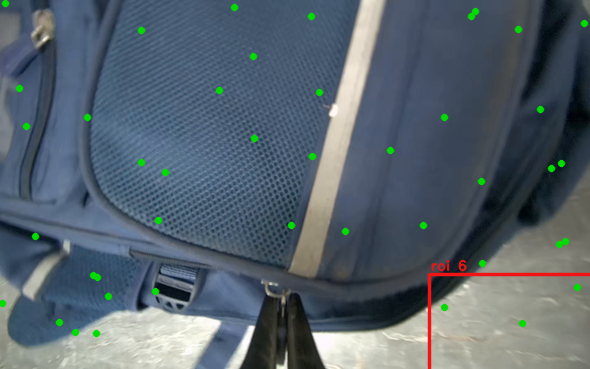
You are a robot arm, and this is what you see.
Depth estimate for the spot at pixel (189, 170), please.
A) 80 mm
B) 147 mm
A)
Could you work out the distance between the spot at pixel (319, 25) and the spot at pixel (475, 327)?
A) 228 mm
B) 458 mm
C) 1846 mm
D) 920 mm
A)
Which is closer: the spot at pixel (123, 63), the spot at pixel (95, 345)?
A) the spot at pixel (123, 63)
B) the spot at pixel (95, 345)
A)
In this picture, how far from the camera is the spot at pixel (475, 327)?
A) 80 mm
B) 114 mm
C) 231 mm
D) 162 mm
D)
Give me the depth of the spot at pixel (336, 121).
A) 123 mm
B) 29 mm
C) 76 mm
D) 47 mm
C)
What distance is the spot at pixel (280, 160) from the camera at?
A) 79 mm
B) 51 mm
A)
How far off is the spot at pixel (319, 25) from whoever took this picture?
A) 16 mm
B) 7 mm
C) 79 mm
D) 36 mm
C)
